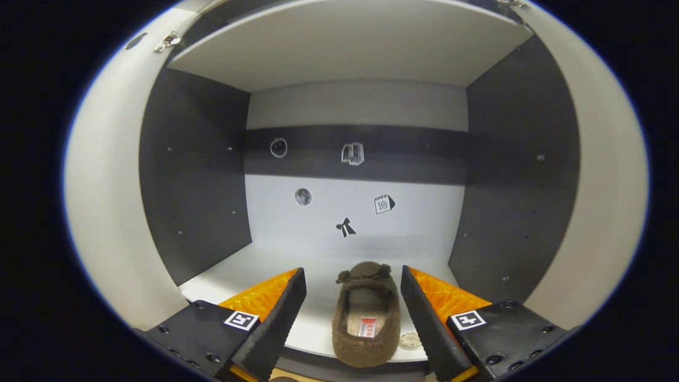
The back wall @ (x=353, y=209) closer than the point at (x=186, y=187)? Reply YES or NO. NO
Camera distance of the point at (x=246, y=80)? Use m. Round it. Estimated at 0.31 m.
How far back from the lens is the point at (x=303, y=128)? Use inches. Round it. It's 16 in away.
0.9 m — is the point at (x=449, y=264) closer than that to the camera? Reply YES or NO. YES
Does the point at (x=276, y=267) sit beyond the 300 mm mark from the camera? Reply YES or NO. YES
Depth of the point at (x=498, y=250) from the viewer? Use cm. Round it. That's 18 cm.
